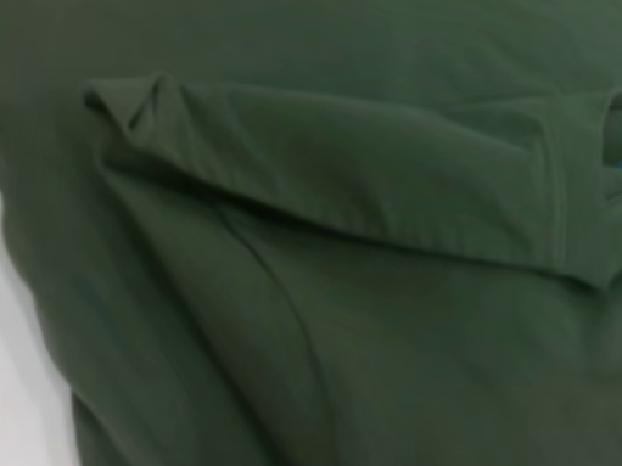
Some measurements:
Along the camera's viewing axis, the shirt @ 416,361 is twenty-five centimetres out.
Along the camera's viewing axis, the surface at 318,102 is twenty-nine centimetres out.
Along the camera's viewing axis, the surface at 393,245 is twenty-seven centimetres out.
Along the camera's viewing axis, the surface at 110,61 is twenty-eight centimetres out.
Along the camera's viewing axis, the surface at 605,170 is thirty-five centimetres out.
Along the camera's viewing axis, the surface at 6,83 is twenty-six centimetres out.
